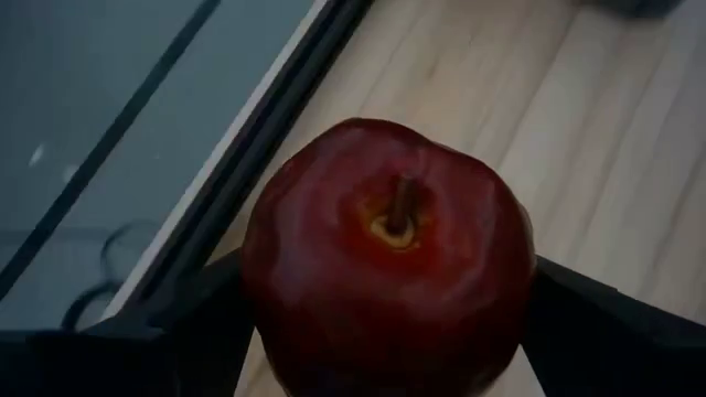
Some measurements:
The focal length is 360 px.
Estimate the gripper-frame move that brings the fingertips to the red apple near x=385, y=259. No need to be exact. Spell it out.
Four millimetres to the left; twenty-two millimetres up; thirty-six millimetres back.
